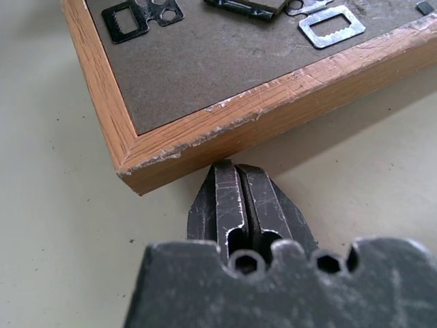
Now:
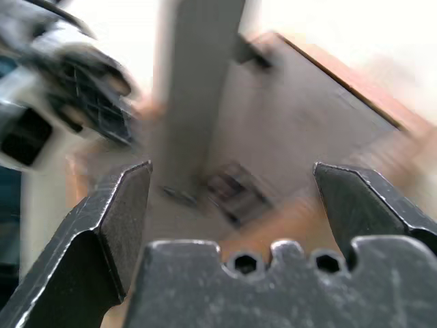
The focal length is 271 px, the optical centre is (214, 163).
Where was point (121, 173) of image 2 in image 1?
moved
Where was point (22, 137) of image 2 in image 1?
out of view
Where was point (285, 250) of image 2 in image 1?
on the gripper
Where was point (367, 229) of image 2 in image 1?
on the gripper
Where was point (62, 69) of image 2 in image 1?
out of view
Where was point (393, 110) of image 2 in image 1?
out of view
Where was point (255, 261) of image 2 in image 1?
on the gripper
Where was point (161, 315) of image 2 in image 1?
on the gripper
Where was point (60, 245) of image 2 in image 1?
on the gripper
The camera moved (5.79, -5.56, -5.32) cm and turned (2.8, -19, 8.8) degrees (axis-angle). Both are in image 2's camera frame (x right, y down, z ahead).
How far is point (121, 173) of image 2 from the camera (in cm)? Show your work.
In image 1: it moved, so can't triangulate
Estimated depth ≈ 7.6 cm
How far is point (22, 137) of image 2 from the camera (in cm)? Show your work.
In image 1: out of view, so can't triangulate
Estimated depth ≈ 19.0 cm
